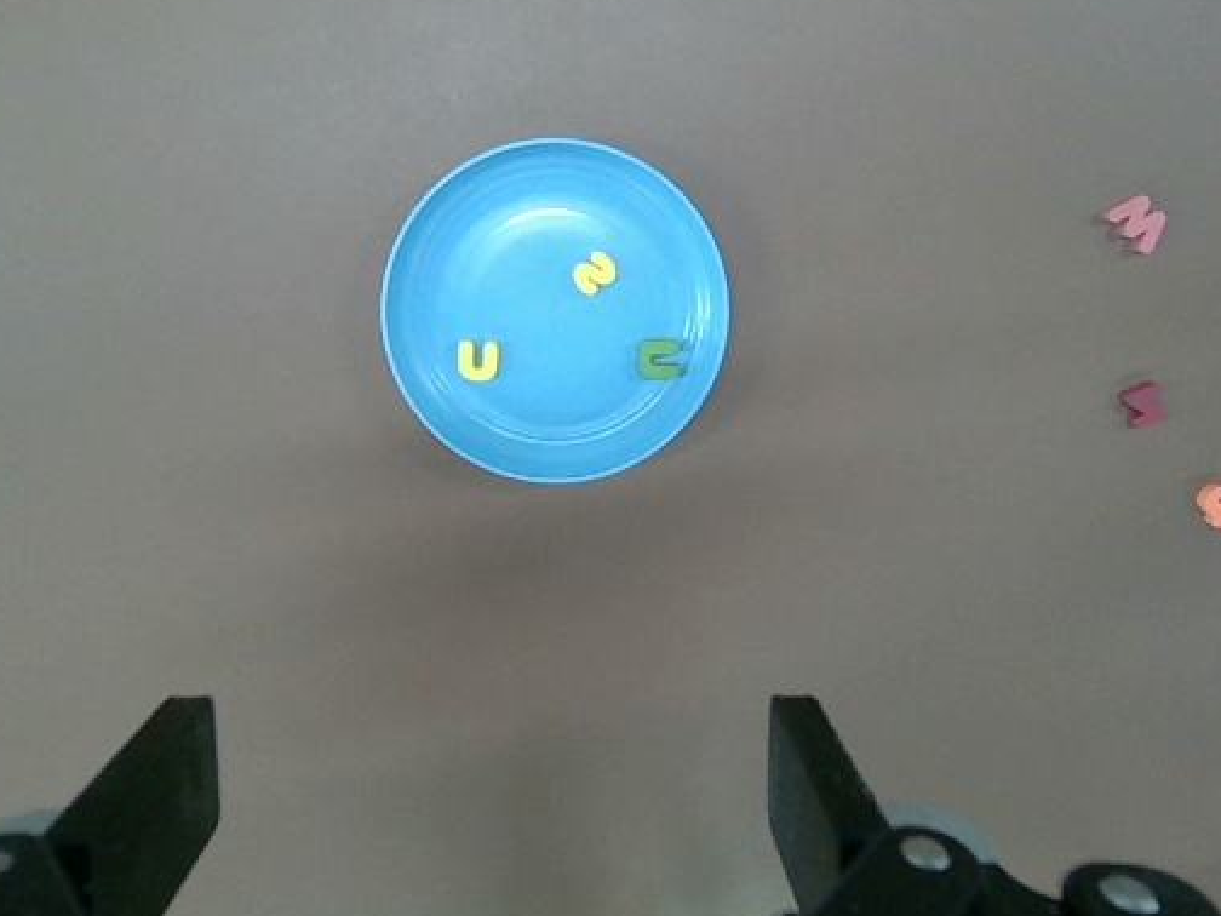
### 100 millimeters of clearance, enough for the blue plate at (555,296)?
No.

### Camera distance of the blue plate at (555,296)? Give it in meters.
About 0.551 meters.

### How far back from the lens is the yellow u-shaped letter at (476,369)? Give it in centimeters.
About 55.4 centimeters.

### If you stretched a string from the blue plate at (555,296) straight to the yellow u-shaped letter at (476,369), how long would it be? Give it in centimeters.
About 6.3 centimeters.

